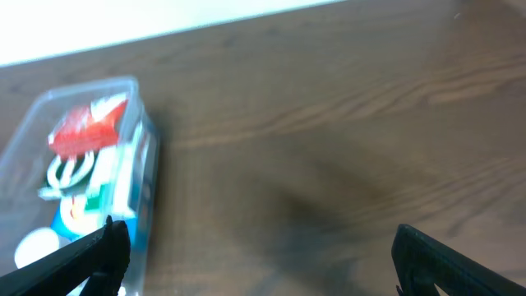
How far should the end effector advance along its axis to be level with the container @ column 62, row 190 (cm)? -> That'd be 18 cm.
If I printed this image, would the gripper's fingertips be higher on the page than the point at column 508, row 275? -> Yes.
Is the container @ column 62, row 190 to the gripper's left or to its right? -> I'm going with left.
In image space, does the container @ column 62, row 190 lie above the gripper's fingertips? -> Yes.
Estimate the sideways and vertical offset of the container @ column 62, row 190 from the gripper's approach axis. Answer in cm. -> The gripper should go 23 cm to the left and 10 cm down.
